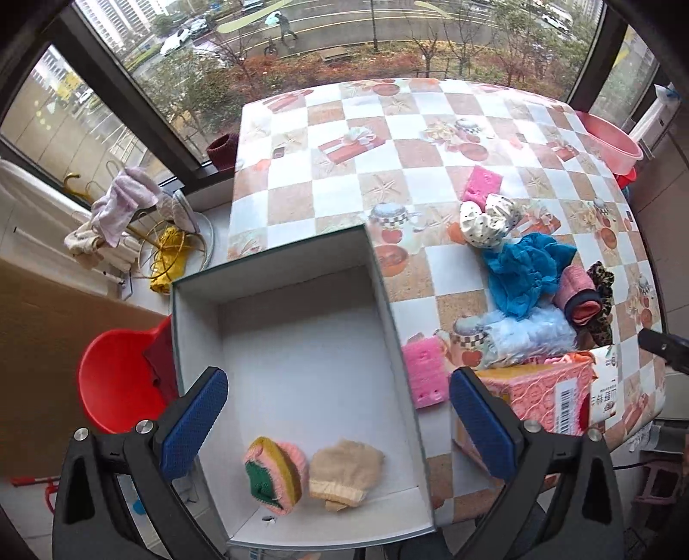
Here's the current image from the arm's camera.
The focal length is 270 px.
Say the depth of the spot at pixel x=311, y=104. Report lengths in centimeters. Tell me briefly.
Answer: 39.9 centimeters from the camera.
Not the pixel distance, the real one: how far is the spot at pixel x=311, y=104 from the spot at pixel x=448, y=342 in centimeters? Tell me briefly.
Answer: About 46.1 centimeters, straight-line.
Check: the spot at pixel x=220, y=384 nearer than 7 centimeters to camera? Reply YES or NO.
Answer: NO
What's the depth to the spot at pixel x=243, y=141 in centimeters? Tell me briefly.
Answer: Maybe 40.3 centimeters.
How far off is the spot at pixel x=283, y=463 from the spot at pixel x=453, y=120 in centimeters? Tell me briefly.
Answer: I'd say 55.2 centimeters.
